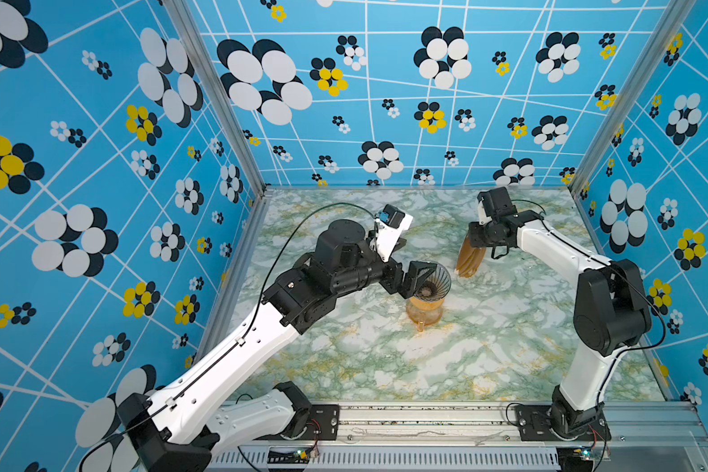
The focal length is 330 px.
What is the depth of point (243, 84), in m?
0.959
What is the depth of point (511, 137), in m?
1.105
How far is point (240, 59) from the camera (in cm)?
90.1
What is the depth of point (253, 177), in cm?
121.2
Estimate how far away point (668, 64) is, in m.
0.841
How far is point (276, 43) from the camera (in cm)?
87.8
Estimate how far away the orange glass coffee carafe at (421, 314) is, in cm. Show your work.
Physical span ≈ 9.1 cm
Opposite edges: (405, 310), (437, 319)
Span in the image = sqrt((437 - 405)^2 + (319 - 310)^2) = 33 px
Distance = focal length * physical span / span in the image = 330 * 9.1 / 33 = 91.0 cm
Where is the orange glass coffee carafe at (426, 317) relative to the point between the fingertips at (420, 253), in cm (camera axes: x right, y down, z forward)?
3.3, 20.4, 25.1
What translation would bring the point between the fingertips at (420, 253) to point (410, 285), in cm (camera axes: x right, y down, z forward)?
-2.3, 4.4, -9.1
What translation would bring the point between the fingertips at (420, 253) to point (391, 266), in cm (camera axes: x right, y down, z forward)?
-5.5, 1.2, -9.1
